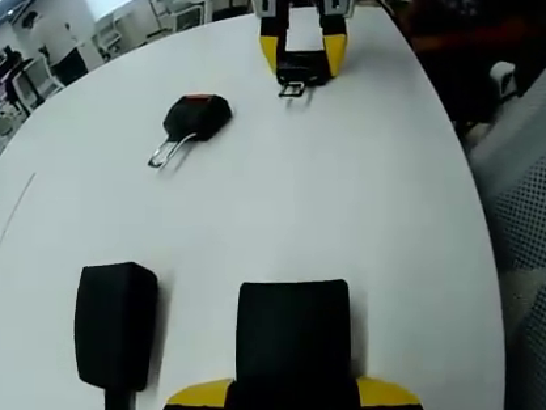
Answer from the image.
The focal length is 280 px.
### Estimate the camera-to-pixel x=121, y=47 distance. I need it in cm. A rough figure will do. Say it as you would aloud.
Two hundred seventy-four centimetres.

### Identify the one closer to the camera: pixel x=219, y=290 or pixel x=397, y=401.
Pixel x=397, y=401.

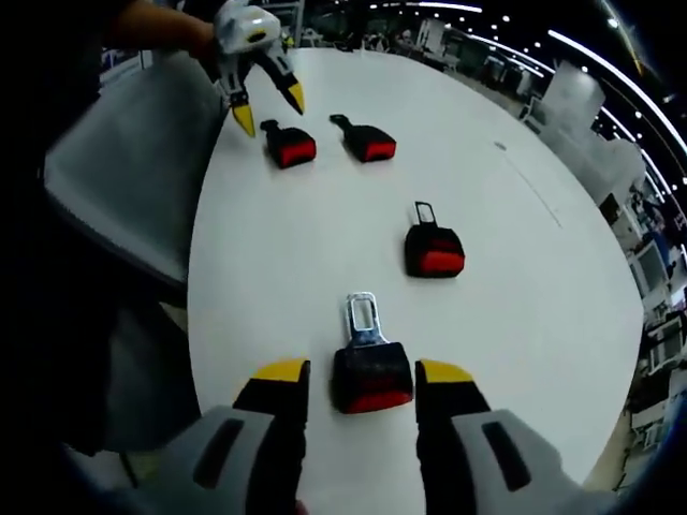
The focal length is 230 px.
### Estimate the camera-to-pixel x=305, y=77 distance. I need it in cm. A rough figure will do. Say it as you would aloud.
Fifty-one centimetres.

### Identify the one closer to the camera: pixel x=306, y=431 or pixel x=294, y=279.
Pixel x=306, y=431.

